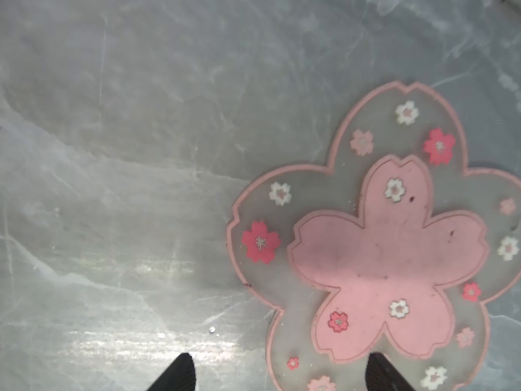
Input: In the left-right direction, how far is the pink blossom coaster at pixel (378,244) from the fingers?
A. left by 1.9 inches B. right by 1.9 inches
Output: B
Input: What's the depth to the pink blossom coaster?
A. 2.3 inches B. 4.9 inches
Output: B
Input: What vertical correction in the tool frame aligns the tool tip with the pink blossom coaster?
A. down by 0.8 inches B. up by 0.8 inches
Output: B
